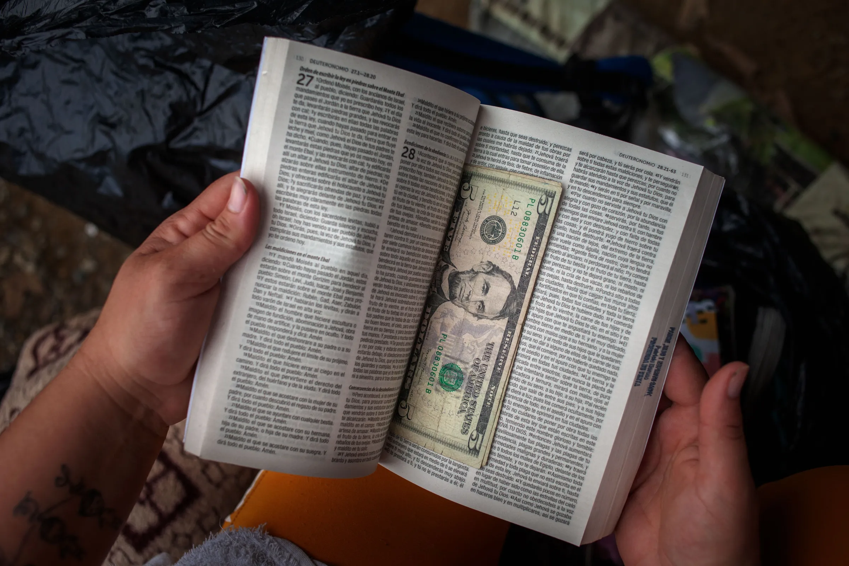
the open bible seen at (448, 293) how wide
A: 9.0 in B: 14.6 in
A
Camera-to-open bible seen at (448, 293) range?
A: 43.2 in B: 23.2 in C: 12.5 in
C
